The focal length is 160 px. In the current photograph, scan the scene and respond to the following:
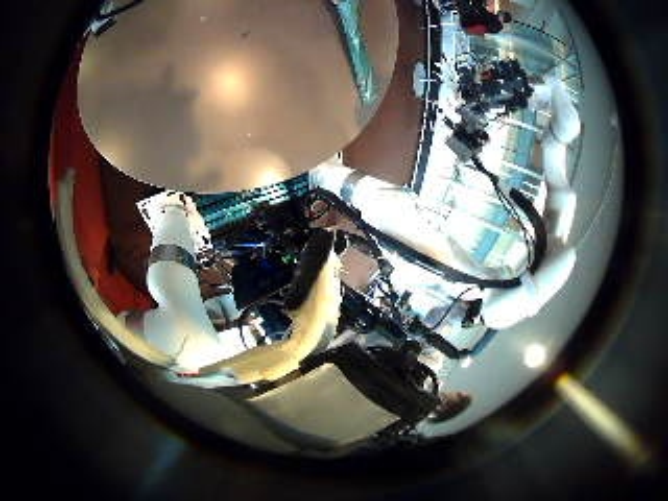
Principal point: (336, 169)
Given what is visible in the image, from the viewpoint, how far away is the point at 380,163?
2.04 m

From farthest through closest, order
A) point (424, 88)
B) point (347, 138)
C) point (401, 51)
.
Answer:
point (424, 88), point (401, 51), point (347, 138)

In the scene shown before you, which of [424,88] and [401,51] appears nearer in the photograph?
[401,51]

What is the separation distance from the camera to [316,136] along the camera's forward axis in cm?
37.1

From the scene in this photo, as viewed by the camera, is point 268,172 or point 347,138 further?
point 347,138

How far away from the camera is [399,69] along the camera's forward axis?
5.691 ft

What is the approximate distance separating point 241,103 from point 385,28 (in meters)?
0.50

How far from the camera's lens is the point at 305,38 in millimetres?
268

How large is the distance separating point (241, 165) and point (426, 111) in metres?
3.09

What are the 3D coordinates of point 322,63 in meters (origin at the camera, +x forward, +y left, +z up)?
(0.316, 0.032, 0.240)

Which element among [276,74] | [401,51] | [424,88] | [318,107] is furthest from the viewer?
[424,88]

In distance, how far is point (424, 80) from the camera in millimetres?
2250

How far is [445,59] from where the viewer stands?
0.823ft

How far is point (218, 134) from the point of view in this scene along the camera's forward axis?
22.8 cm

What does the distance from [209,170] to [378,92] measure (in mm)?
495

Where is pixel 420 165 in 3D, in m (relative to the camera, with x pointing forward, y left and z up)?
(2.975, -1.703, 0.072)

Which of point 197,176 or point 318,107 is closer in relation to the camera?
point 197,176

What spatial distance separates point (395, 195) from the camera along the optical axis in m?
0.33

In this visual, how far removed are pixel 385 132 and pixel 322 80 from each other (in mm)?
1701

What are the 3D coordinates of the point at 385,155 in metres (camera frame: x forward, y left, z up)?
(2.056, -0.648, 0.187)

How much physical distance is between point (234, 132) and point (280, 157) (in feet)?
0.35

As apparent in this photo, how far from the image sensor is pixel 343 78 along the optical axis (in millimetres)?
366

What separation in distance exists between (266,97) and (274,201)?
27.7cm
